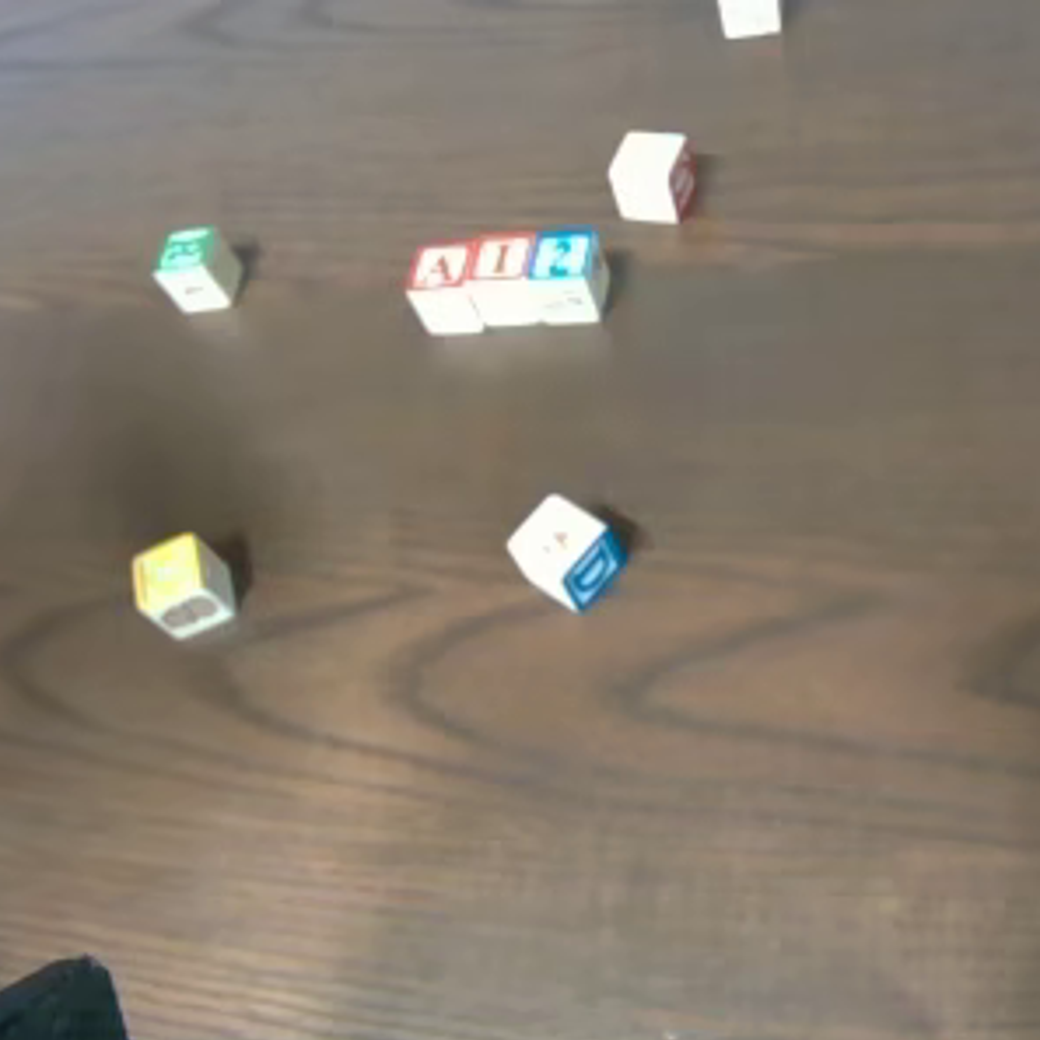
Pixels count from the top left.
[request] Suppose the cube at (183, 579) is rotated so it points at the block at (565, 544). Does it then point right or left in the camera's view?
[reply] right
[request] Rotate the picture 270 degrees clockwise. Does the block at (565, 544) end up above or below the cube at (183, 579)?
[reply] above
